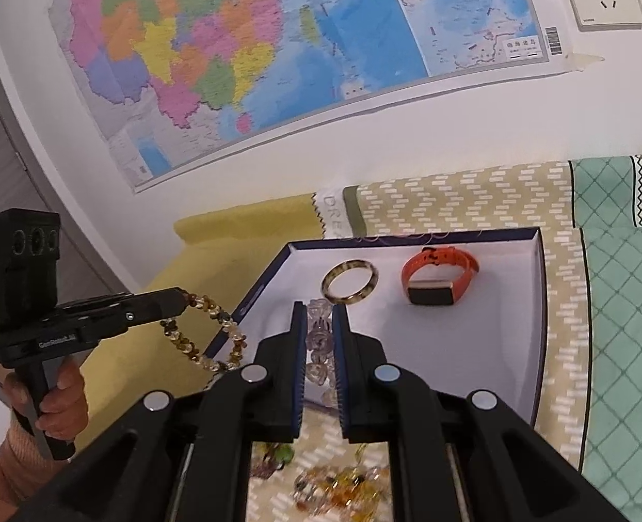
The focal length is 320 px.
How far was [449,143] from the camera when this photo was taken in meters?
0.326

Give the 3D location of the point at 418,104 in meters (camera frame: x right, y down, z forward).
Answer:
(0.109, -0.172, 0.310)

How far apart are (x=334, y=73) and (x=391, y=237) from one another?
0.203 meters

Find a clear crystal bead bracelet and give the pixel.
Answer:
(319, 354)

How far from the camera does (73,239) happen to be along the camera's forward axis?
1.178 metres

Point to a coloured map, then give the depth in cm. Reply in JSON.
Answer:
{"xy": [274, 24], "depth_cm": 30.2}

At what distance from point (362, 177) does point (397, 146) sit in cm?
7.2

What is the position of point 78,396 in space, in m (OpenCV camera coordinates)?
(-0.195, 0.117, 0.185)

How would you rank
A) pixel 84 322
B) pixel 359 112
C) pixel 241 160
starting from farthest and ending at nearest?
pixel 241 160, pixel 359 112, pixel 84 322

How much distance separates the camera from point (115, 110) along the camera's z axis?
557 millimetres

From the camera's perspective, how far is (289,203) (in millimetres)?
486

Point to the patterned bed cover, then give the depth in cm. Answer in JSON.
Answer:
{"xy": [568, 313], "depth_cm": 19.6}

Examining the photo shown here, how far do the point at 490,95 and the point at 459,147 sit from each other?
0.075 m

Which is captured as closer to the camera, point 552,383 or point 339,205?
point 552,383

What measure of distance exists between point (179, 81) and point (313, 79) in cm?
25.3

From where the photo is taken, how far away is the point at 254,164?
492 millimetres

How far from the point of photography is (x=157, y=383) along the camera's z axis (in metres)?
0.351

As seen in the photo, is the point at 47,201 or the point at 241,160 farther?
the point at 47,201

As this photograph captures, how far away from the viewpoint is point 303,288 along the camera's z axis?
1.221 feet

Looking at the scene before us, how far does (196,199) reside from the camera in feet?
2.090
